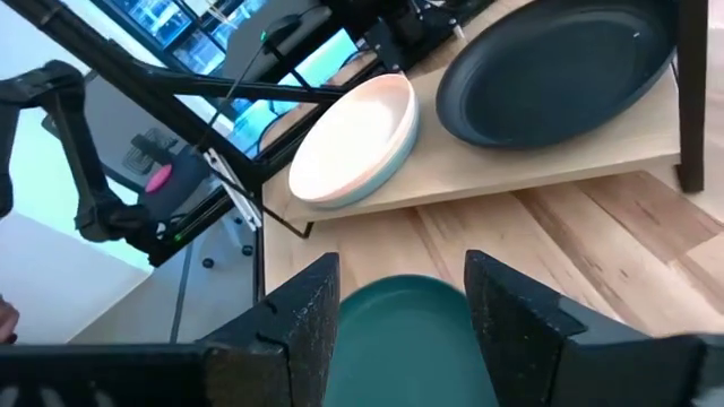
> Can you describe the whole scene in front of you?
I'm looking at a wood-grain tabletop with a round, dark green item between my black gripper fingers. Beyond it, a raised wooden shelf holds a pale round dish and a black oval one. To the left there are black frame bars, part of a black robotic arm and bright windows in the background.
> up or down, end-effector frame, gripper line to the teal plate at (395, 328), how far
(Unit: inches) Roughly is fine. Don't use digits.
seven inches down
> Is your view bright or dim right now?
It's bright, with daylight coming through the windows.
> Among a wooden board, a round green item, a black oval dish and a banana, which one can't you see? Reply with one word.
Banana
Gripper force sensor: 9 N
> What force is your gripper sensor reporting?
My gripper force sensor reads 9 N.
